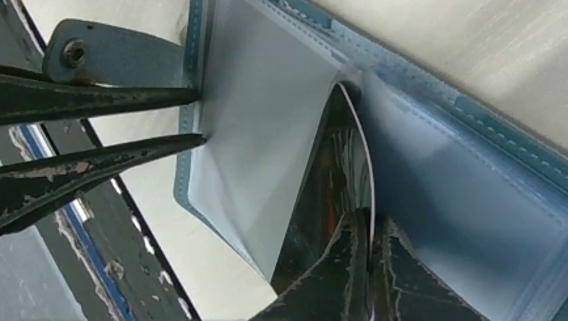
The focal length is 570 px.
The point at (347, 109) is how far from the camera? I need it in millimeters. Roughly 151 mm.
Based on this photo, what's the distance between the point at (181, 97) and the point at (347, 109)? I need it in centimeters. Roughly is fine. 7 cm
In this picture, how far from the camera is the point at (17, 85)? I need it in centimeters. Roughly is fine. Maybe 17 cm.
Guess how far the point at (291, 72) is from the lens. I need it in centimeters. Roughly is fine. 17 cm.
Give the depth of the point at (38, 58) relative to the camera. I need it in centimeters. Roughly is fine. I'd estimate 31 cm.
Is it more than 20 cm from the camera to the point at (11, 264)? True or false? True.
